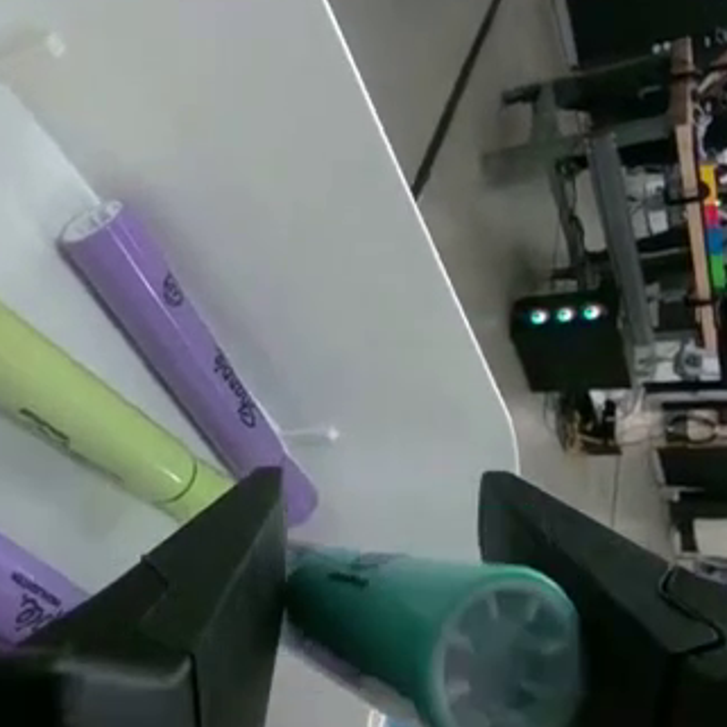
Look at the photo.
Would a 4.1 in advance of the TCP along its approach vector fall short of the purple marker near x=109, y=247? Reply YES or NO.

NO

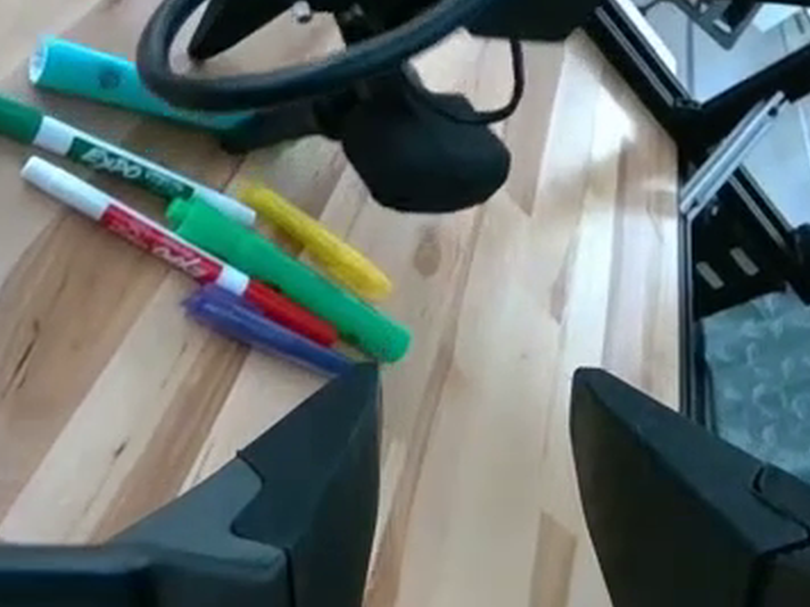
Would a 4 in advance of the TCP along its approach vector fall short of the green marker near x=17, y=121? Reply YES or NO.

YES

